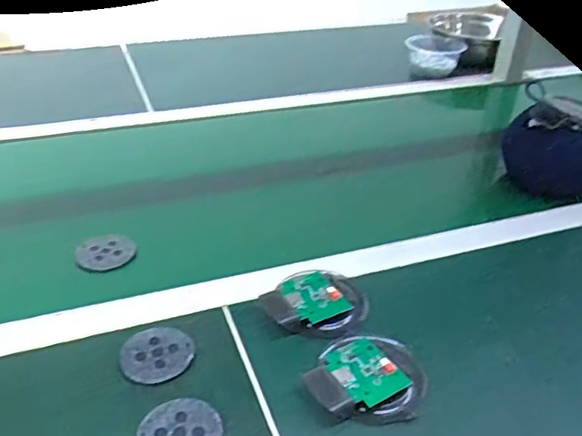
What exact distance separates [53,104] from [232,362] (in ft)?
2.894

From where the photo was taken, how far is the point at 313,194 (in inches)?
36.37

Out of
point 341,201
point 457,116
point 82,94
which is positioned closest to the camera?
point 341,201

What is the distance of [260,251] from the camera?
3.330ft

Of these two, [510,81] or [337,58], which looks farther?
[337,58]

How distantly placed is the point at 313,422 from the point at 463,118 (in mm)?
775

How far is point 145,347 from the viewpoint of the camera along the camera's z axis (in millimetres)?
495

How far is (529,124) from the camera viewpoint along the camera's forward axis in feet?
2.327

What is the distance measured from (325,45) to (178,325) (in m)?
0.870

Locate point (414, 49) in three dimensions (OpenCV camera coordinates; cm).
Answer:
(22.9, -31.2, 104.7)

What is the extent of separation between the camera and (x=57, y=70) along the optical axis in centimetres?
115.9

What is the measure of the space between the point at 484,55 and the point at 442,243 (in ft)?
1.646

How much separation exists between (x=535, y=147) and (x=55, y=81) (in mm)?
930

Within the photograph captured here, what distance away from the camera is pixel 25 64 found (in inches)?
45.17

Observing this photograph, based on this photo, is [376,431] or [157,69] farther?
[157,69]

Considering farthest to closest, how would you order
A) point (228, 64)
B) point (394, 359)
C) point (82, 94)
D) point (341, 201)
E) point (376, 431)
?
point (228, 64) > point (82, 94) > point (341, 201) > point (394, 359) > point (376, 431)

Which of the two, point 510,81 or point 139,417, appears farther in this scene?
point 510,81

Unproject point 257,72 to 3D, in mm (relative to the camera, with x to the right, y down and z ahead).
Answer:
(-79, -345, 1335)

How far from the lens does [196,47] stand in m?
1.377

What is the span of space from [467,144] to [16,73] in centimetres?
89.1

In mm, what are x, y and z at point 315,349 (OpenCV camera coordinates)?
(21, 115, 496)

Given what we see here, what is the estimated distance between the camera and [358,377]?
1.524 ft

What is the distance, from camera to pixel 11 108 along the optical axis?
3.763ft
